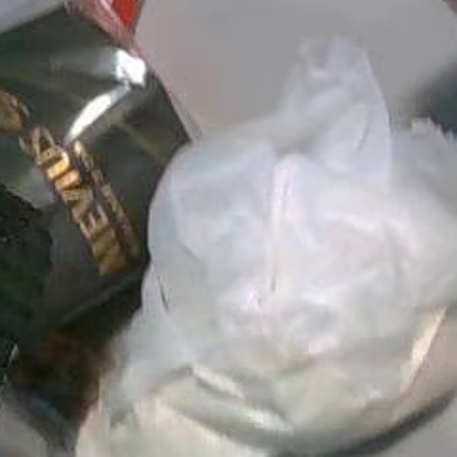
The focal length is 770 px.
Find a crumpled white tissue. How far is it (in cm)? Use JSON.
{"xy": [288, 269], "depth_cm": 9.7}
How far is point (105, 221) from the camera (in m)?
0.11
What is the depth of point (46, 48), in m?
0.13
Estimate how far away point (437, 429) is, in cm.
10.6
